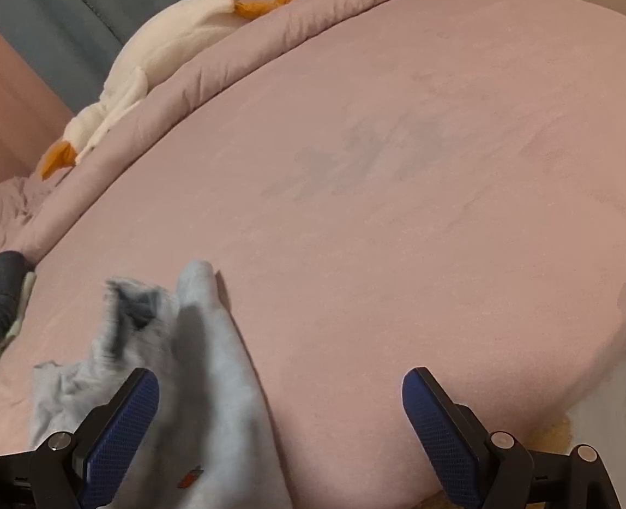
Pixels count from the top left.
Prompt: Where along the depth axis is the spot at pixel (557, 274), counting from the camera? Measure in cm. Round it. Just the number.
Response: 13

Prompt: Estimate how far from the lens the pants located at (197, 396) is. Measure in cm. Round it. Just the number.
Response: 16

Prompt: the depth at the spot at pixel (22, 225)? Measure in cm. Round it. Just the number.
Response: 66

